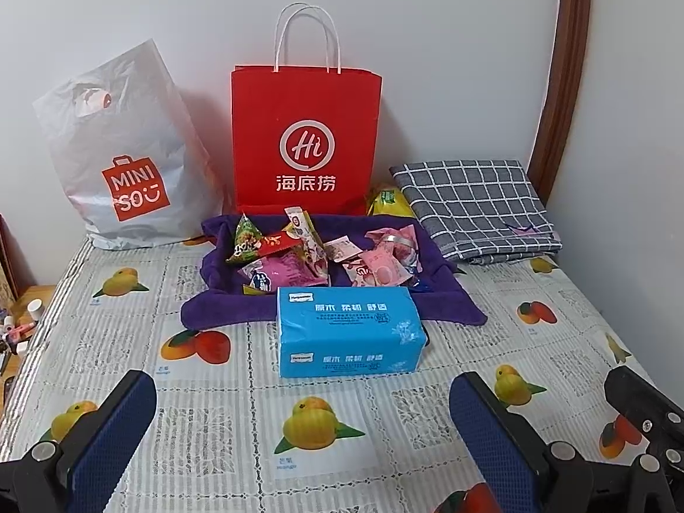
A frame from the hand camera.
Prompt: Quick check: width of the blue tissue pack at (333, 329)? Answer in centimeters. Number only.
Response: 9.8

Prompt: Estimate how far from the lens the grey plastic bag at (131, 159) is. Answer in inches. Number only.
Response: 18.1

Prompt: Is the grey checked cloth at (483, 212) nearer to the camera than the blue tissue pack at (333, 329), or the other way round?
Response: blue tissue pack

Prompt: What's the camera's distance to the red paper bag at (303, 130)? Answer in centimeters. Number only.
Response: 51.6

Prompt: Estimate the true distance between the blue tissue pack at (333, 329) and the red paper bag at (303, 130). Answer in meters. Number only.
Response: 0.314

